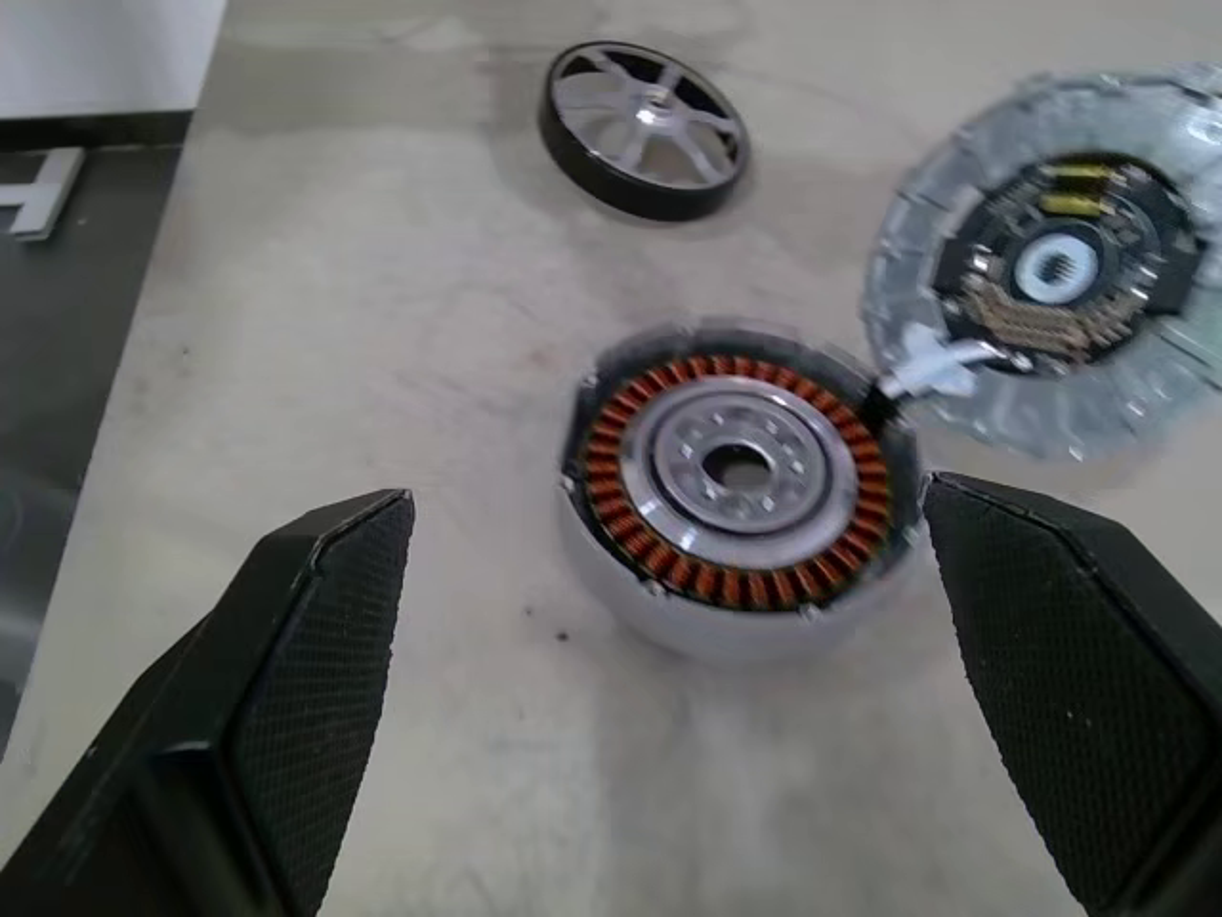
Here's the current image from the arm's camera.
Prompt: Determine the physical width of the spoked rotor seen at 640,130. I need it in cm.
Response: Best guess: 8.3 cm.

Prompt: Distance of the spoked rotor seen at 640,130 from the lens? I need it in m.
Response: 0.282 m or so.

